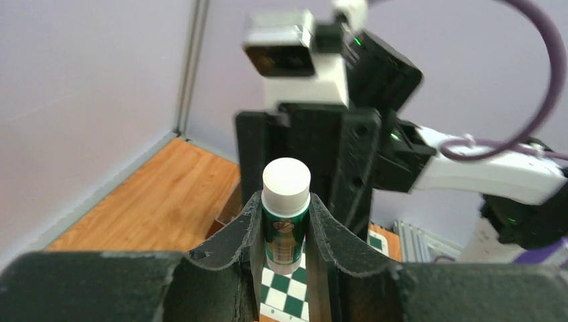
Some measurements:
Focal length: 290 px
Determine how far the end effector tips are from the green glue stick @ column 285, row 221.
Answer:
about 1.5 in
